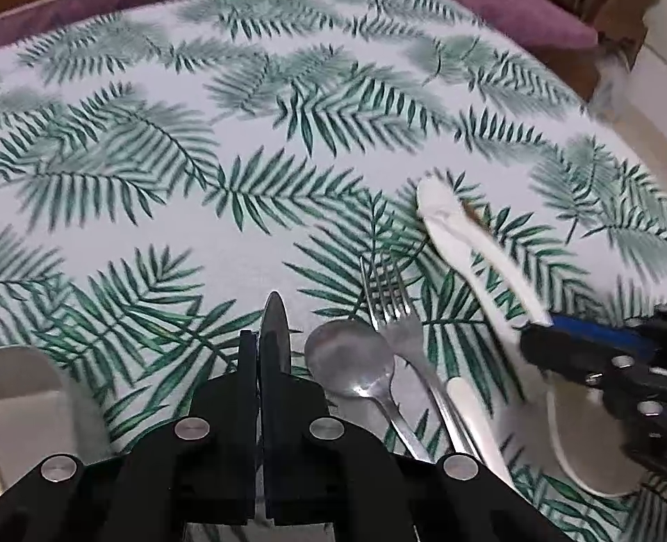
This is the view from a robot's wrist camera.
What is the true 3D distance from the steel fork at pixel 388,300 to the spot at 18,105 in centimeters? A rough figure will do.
39
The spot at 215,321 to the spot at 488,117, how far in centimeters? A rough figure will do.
31
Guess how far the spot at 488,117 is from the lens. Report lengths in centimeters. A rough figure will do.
37
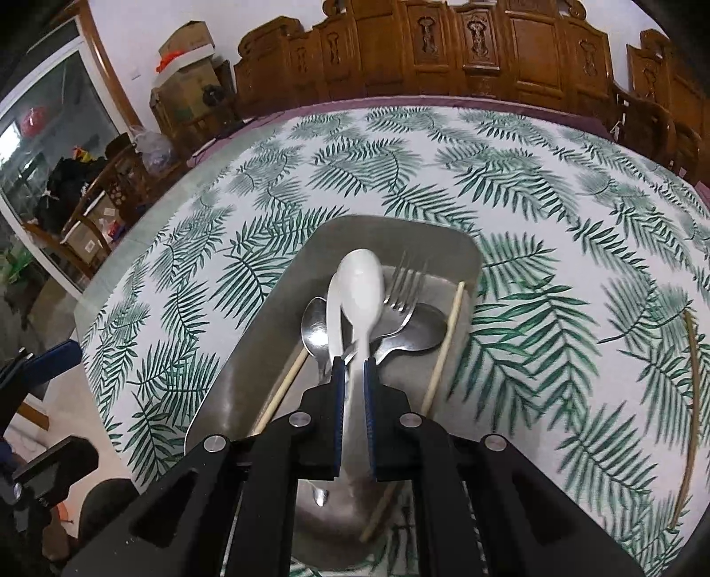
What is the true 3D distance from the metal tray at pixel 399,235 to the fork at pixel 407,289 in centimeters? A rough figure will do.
4
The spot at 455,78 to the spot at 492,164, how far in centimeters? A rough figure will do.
94
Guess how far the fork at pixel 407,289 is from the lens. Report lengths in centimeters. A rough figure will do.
20
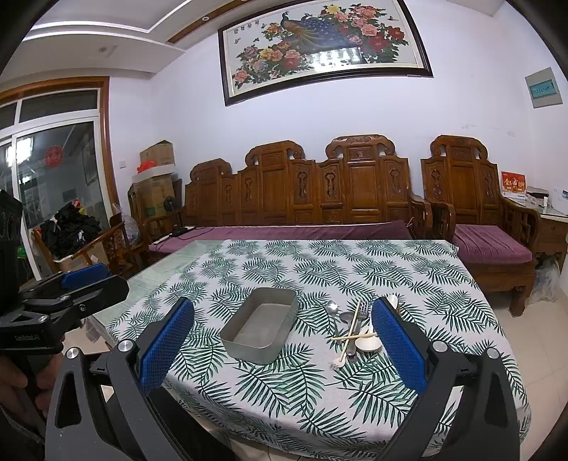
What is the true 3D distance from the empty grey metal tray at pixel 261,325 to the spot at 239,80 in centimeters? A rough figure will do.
202
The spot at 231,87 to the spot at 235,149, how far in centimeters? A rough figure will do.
63
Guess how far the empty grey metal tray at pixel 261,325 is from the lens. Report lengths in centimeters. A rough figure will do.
51
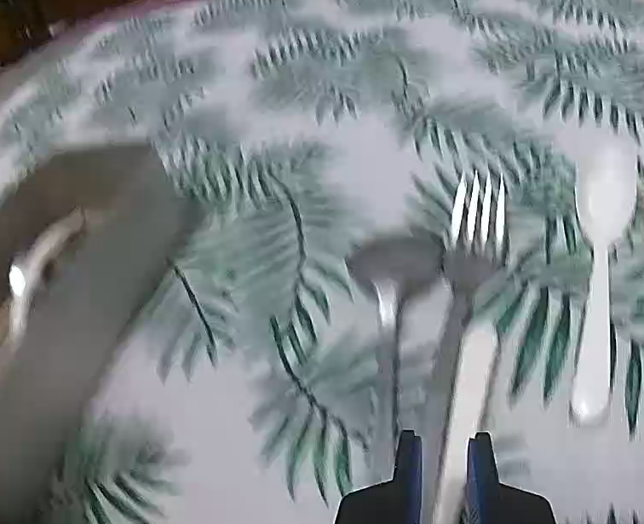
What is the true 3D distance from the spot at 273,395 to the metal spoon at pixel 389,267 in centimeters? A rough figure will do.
8
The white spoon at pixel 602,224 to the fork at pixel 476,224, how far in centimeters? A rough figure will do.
6
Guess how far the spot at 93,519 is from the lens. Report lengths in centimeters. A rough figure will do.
19
